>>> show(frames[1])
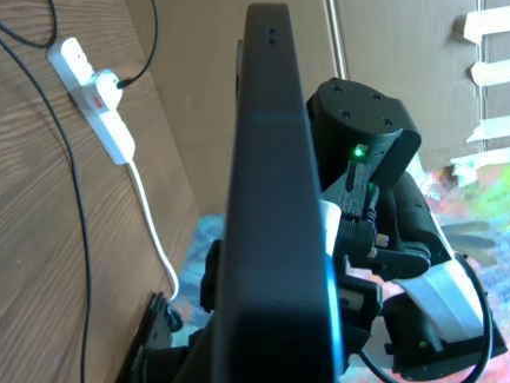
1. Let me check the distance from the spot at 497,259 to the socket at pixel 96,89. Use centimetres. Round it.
116cm
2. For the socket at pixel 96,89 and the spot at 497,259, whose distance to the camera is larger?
The spot at 497,259
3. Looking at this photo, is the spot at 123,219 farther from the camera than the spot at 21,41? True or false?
True
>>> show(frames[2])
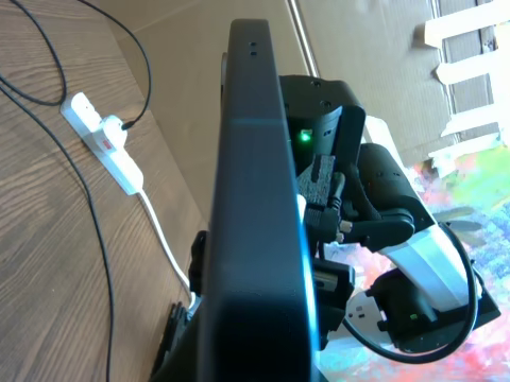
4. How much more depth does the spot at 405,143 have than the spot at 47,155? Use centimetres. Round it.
50cm
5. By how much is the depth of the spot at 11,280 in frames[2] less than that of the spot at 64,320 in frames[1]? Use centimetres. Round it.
9cm
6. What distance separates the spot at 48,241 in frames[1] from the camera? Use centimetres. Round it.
44cm
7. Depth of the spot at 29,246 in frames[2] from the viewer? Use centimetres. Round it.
39cm
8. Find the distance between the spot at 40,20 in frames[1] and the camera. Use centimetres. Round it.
51cm
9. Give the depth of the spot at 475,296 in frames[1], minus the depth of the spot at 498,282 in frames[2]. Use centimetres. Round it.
-79cm
